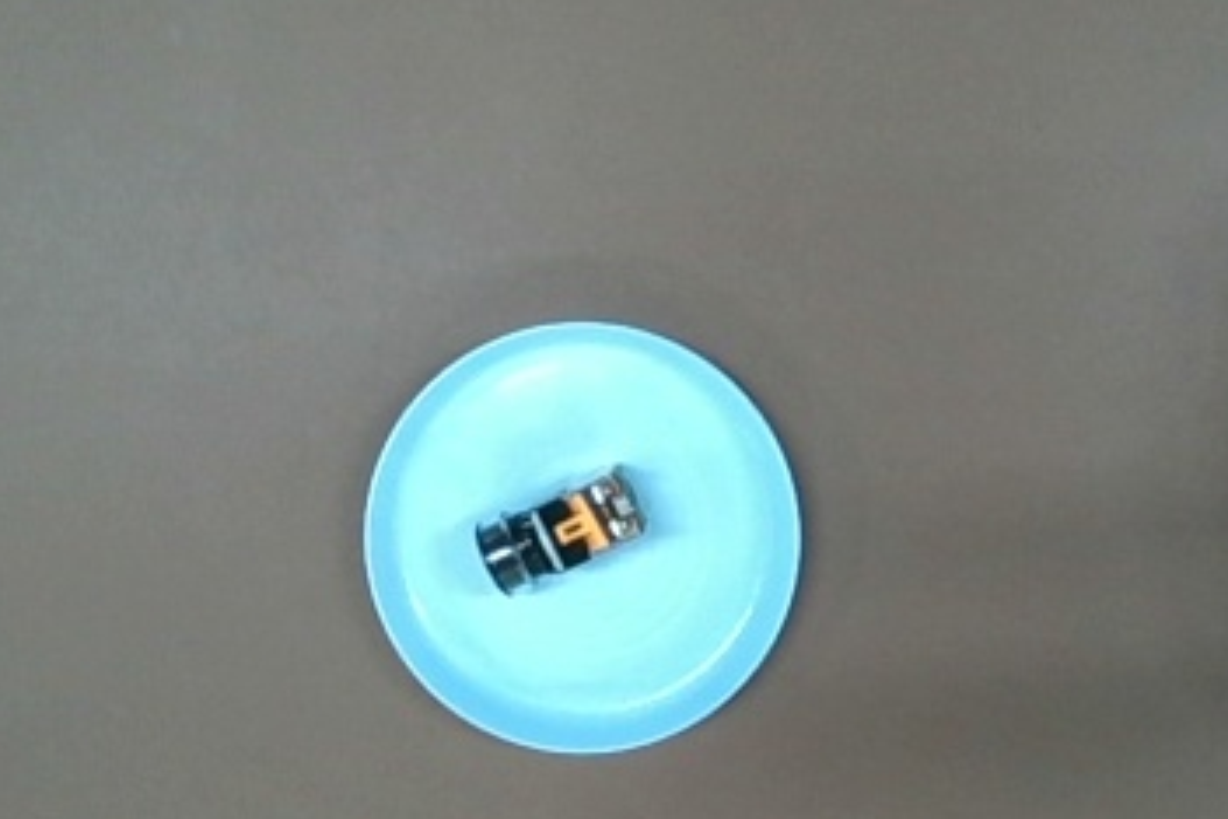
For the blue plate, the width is 19 cm.
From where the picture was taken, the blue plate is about 60 cm away.
